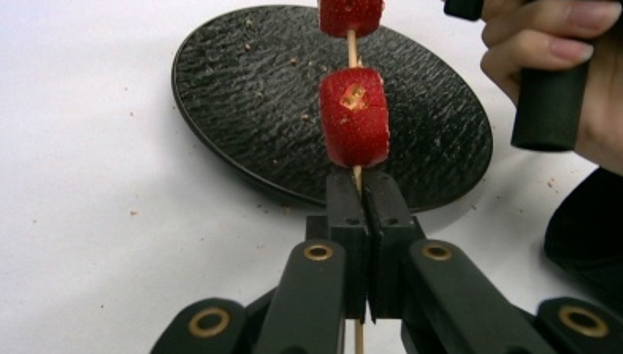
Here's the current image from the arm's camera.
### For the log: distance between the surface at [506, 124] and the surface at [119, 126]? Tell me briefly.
I'd say 28.0 cm.

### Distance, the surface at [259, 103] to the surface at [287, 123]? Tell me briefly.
It's about 2.2 cm.

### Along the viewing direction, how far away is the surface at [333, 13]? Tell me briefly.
Roughly 10.0 cm from the viewpoint.

